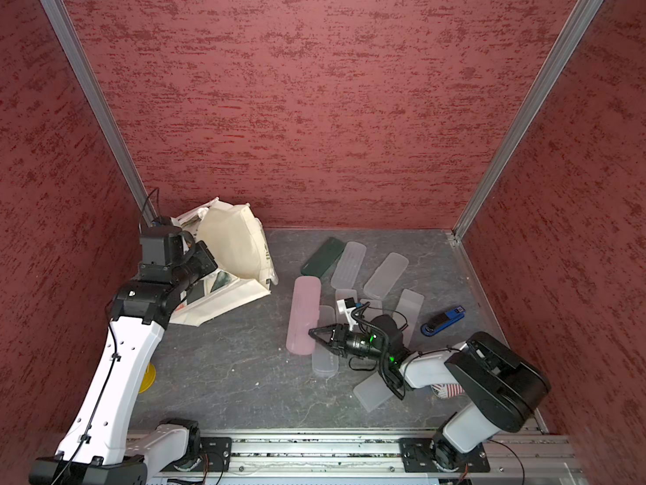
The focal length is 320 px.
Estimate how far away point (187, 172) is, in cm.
106.3
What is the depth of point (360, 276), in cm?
109.6
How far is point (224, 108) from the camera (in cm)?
89.0
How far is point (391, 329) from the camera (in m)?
0.692
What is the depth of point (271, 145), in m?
0.981
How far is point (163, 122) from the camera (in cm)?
92.9
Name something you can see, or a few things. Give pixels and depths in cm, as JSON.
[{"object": "frosted translucent pencil case", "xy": [384, 279], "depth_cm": 108.4}, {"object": "blue black stapler", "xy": [454, 314], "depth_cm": 96.4}]
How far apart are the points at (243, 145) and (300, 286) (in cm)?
47.0
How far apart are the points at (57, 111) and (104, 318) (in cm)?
55.9
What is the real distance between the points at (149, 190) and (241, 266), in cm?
50.5
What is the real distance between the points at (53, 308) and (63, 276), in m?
0.078
